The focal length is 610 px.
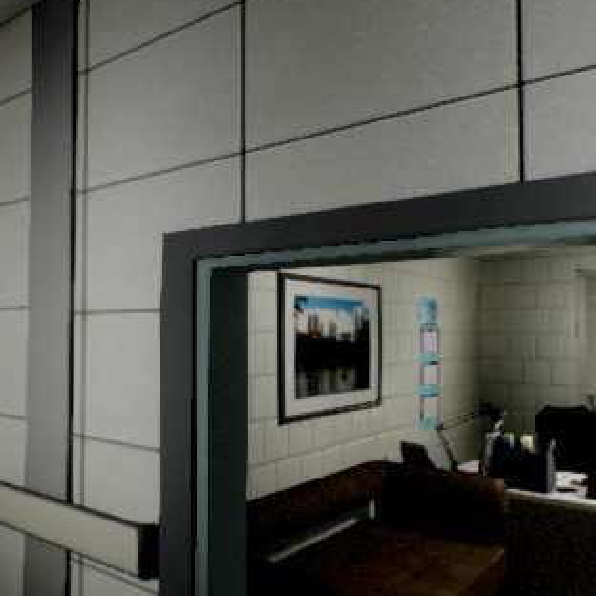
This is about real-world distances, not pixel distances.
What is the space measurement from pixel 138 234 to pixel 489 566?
2798mm

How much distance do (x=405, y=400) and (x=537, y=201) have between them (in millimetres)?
3796

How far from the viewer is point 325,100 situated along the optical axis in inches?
69.4

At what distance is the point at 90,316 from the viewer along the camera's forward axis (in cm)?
232

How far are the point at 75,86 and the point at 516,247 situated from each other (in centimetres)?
183

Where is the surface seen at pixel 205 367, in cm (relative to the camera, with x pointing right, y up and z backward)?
(-31, -23, -196)

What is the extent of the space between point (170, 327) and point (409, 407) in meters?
3.44

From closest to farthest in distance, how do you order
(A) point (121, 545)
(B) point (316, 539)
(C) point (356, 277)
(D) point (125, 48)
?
(A) point (121, 545) < (D) point (125, 48) < (B) point (316, 539) < (C) point (356, 277)

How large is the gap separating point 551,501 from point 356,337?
5.07 feet

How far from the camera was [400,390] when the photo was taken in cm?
496

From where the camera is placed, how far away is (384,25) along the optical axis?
1.67 m

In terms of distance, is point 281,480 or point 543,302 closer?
point 281,480

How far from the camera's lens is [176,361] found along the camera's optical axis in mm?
2001

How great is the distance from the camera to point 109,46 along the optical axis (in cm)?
232

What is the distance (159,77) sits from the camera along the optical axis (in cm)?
215

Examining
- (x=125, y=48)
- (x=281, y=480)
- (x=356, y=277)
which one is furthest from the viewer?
(x=356, y=277)

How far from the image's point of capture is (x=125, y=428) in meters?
2.18

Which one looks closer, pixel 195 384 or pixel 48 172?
pixel 195 384

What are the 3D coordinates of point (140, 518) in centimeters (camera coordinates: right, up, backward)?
(-57, -79, -211)

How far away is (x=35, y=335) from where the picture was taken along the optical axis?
8.13 feet

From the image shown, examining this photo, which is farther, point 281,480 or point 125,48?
point 281,480

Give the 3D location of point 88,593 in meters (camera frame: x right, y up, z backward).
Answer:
(-0.81, -1.14, -2.25)

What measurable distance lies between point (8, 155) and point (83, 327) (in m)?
0.99
